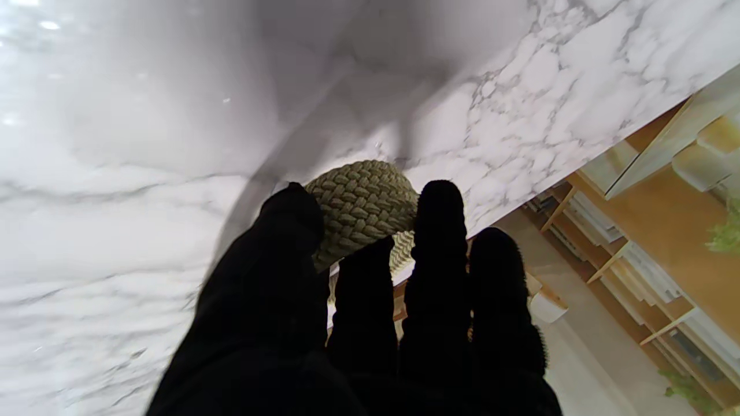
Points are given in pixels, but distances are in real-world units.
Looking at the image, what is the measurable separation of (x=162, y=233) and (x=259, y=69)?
0.090 meters

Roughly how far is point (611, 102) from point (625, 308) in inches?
16.34

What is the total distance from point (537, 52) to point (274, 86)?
0.131 meters

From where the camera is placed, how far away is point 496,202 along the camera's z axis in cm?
33.3

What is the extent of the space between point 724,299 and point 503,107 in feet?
1.883

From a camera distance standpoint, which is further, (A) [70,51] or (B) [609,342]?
(B) [609,342]

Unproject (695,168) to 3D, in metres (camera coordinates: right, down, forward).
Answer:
(0.592, -0.094, 0.553)

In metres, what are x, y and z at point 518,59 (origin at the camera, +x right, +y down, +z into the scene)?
(0.076, -0.079, 0.153)

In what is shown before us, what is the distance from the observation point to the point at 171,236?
0.147 meters

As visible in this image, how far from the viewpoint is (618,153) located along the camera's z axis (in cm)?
60.3

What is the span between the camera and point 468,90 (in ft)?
0.509

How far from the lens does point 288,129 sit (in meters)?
0.125

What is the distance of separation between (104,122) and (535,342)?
15.1cm

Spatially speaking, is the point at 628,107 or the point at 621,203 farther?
the point at 621,203

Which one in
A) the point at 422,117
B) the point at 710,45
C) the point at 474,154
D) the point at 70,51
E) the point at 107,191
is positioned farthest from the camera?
the point at 710,45

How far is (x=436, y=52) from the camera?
0.414 ft

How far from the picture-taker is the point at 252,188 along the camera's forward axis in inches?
5.69

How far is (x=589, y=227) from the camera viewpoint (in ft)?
1.861

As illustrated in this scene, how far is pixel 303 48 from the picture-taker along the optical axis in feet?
0.328

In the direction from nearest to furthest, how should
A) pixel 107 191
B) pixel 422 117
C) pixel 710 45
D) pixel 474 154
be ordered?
pixel 107 191 < pixel 422 117 < pixel 474 154 < pixel 710 45

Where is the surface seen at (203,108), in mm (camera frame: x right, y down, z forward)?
(-51, -36, 102)

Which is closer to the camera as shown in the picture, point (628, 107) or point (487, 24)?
point (487, 24)

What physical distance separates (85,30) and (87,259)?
0.336 feet
